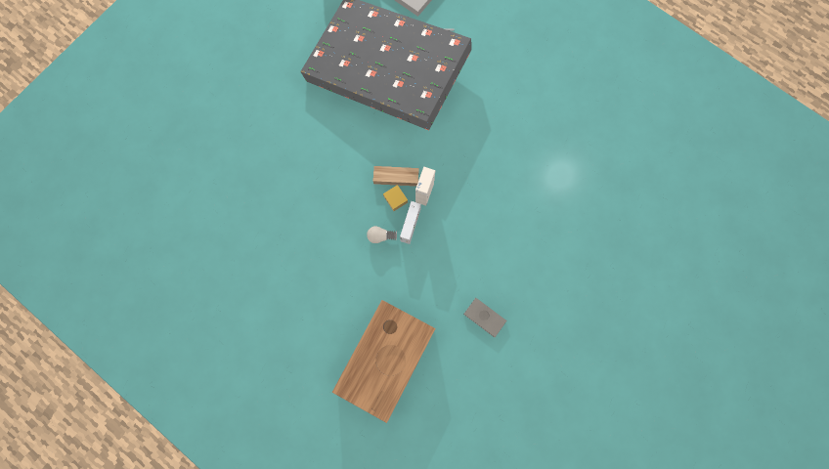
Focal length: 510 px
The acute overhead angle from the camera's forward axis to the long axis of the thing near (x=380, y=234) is 88 degrees.
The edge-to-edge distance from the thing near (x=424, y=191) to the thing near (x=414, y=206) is 1 cm.
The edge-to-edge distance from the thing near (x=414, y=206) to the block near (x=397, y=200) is 1 cm.
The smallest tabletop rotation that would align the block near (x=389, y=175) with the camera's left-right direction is 3 degrees.
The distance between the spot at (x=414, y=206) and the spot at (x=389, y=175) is 8 cm.
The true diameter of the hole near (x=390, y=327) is 2 cm.
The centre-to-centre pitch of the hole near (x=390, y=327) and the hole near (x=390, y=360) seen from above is 5 cm.
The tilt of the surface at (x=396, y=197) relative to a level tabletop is 0 degrees.
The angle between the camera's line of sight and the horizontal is 79 degrees.
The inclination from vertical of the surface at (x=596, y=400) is 90 degrees.
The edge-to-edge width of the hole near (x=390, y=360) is 5 cm.
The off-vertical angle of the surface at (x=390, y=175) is 90 degrees.
